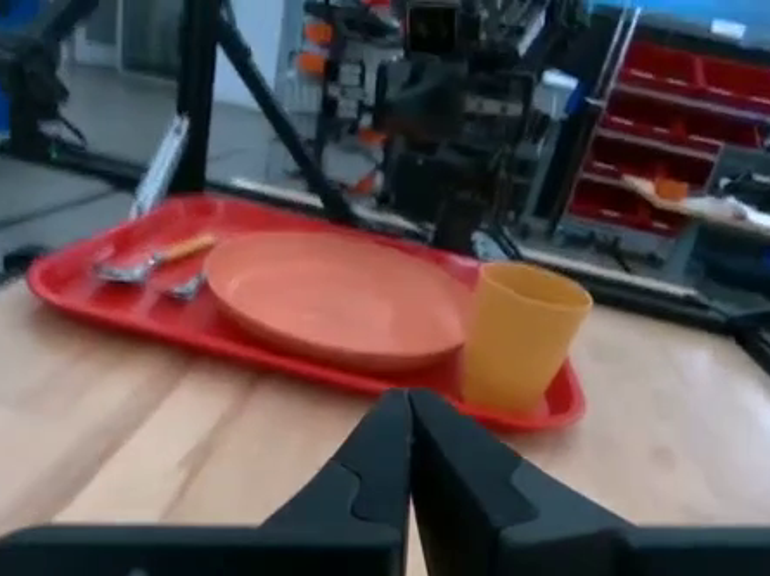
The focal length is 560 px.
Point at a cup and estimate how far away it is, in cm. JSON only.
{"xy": [530, 308], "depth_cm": 35.7}
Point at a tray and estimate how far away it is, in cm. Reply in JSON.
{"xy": [80, 300], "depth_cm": 44.4}
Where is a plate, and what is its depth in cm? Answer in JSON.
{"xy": [353, 305], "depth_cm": 51.8}
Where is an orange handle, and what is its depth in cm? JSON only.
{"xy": [187, 248], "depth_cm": 56.8}
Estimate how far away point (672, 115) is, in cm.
333.7
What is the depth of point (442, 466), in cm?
7.7
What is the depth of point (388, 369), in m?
0.41
